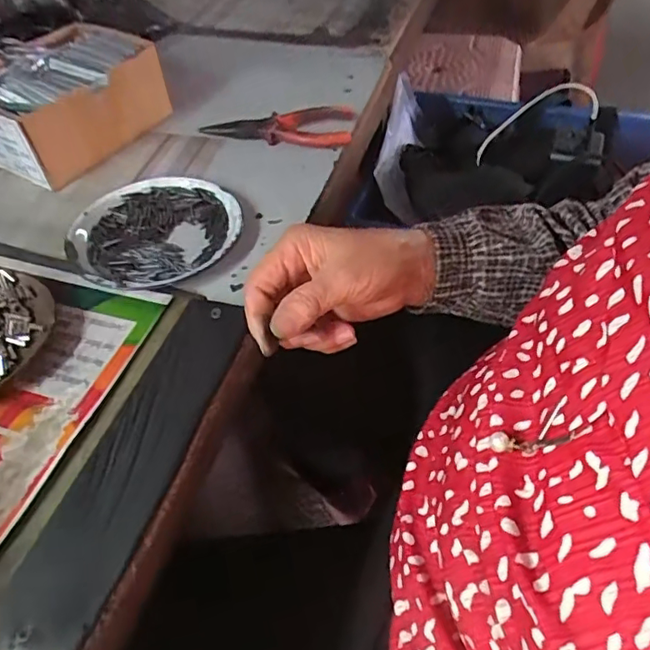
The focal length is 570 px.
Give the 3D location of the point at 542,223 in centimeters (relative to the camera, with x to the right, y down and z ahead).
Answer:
(15.3, -7.1, 39.8)

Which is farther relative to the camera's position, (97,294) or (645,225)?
(97,294)

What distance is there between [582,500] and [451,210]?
438 millimetres

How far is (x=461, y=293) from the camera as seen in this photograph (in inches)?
15.28

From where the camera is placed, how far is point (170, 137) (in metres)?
0.570

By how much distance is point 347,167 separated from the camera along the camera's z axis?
0.555 meters

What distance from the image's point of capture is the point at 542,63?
1.113 m

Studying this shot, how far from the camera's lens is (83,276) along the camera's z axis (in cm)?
42.8

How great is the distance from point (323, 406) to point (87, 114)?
537 mm

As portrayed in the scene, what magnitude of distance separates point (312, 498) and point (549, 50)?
3.187 feet

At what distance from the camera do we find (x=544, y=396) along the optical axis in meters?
0.282

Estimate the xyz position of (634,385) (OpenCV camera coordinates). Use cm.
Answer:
(12.0, 2.3, 22.1)

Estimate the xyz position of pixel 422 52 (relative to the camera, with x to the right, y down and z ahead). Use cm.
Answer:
(16.1, -45.2, 94.2)

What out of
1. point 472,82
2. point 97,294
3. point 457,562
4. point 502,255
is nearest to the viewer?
point 457,562

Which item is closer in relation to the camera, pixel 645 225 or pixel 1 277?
pixel 645 225

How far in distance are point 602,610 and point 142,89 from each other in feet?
1.822

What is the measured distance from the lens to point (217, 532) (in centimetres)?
96.4

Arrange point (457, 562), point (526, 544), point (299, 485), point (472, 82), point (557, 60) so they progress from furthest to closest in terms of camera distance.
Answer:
1. point (557, 60)
2. point (299, 485)
3. point (472, 82)
4. point (457, 562)
5. point (526, 544)

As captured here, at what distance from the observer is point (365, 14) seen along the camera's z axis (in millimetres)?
744

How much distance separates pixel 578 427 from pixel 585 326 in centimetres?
5.4

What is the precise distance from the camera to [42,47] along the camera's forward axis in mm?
598

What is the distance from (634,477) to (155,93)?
54.6 centimetres

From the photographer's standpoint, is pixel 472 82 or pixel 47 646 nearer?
pixel 47 646
